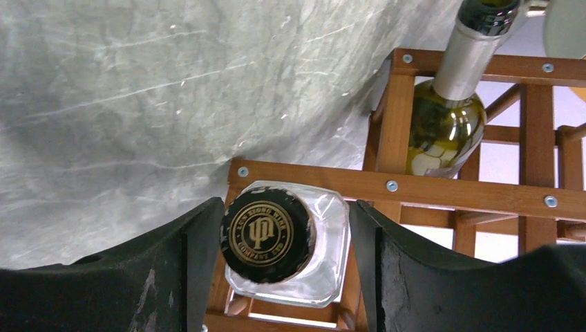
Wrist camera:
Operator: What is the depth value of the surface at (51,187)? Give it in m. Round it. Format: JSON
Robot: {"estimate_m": 0.13}
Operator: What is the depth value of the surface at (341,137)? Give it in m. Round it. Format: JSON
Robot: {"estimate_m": 0.36}
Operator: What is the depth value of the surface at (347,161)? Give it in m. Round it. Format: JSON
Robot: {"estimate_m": 0.50}
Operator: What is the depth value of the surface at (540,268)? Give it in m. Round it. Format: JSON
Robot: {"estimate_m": 0.03}
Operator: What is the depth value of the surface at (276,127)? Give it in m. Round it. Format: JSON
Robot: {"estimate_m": 0.22}
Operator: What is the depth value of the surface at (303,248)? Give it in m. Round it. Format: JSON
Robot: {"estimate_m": 0.08}
